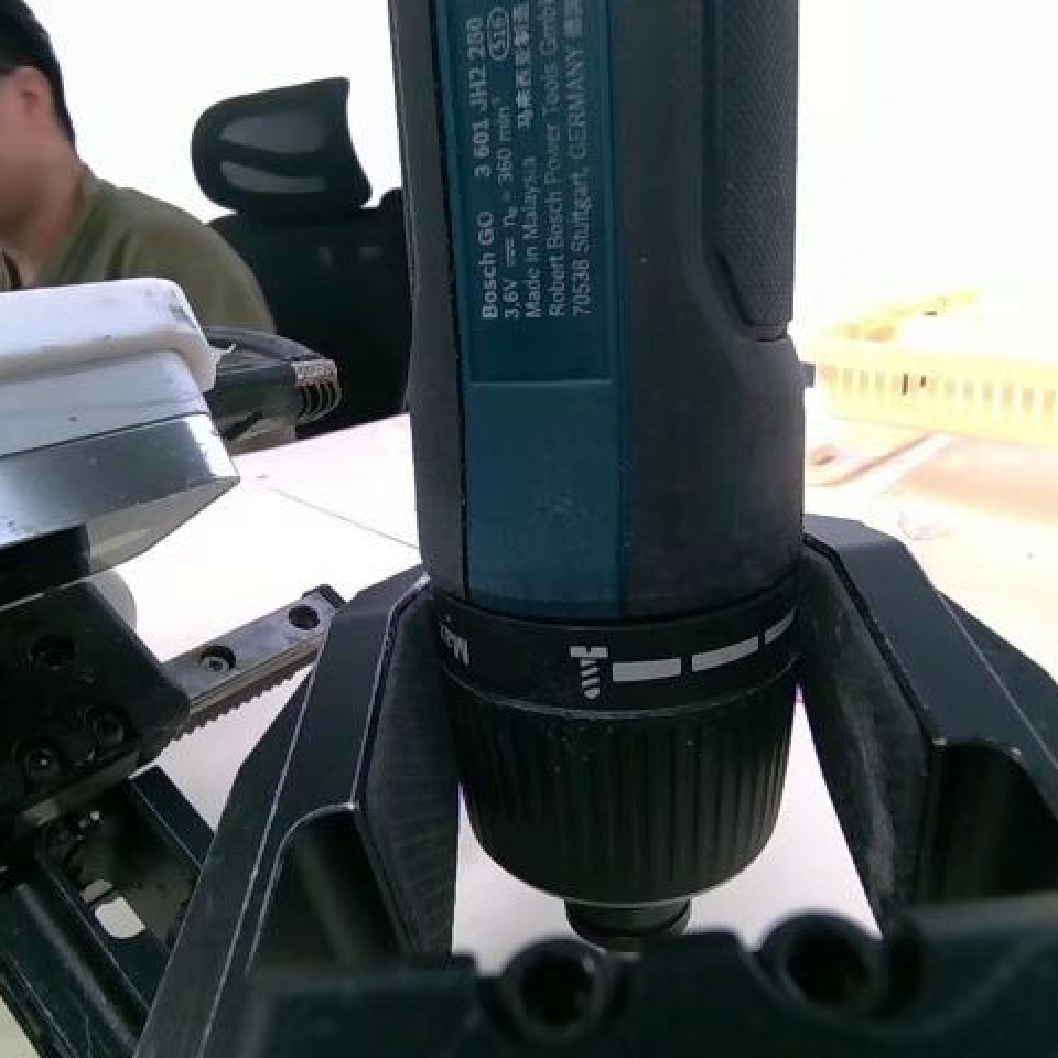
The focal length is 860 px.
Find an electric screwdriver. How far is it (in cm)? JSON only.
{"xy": [602, 144], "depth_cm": 6.4}
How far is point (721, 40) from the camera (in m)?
0.064
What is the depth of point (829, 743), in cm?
8.3
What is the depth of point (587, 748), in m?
0.077
